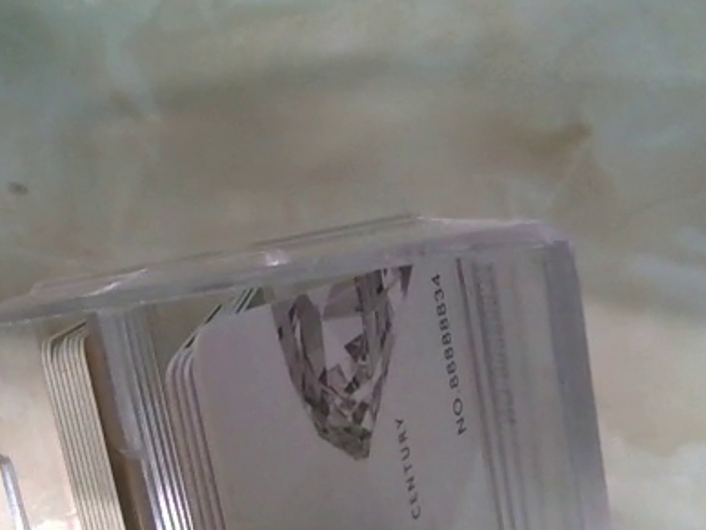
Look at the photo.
Between point <495, 172> and point <91, 133>, how far is it?
a. 8.7 cm
b. 3.7 cm
c. 2.4 cm
d. 5.6 cm
Answer:
a
which one is more distant point <388, 223> or point <302, 458>
a. point <388, 223>
b. point <302, 458>
Answer:
a
I'd like the distance from the camera to point <495, 172>.
a. 13.9 cm
b. 7.1 cm
Answer:
a
Please report the distance between the lens and point <91, 133>.
a. 34.3 cm
b. 7.1 cm
c. 15.6 cm
Answer:
c
depth from camera for point <102, 53>
a. 24.3 cm
b. 38.5 cm
c. 9.7 cm
d. 15.4 cm
Answer:
d
